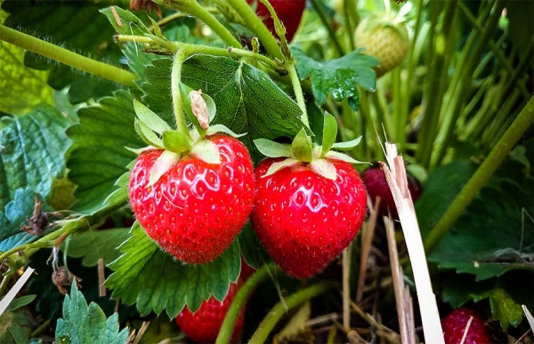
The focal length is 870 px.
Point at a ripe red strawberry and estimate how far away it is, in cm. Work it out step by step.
Position in the image: (195, 201)
Edge pixels: (141, 225), (253, 173)
Size in the image = sqrt((253 - 141)**2 + (225 - 173)**2) = 123 px
Real size ~ 3.3 cm
Depth = focal length * real size / size in the image = 870 * 3.3 / 123 = 23.3 cm
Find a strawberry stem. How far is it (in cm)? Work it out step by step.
Position in the image: (177, 93)
Edge pixels: (178, 50), (190, 140)
Size in the image = sqrt((190 - 178)**2 + (140 - 50)**2) = 91 px
Real size ~ 2.4 cm
Depth = focal length * real size / size in the image = 870 * 2.4 / 91 = 22.9 cm
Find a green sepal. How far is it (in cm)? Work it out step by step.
Position in the image: (190, 109)
Edge pixels: (180, 83), (208, 122)
Size in the image = sqrt((208 - 180)**2 + (122 - 83)**2) = 48 px
Real size ~ 1.3 cm
Depth = focal length * real size / size in the image = 870 * 1.3 / 48 = 23.6 cm
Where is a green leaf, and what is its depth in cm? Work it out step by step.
Position in the image: (229, 95)
Edge pixels: (147, 70), (302, 124)
Size in the image = sqrt((302 - 147)**2 + (124 - 70)**2) = 164 px
Real size ~ 4.9 cm
Depth = focal length * real size / size in the image = 870 * 4.9 / 164 = 26.0 cm
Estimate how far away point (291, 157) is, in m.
0.255
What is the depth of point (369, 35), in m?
0.342
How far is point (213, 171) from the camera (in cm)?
22.9
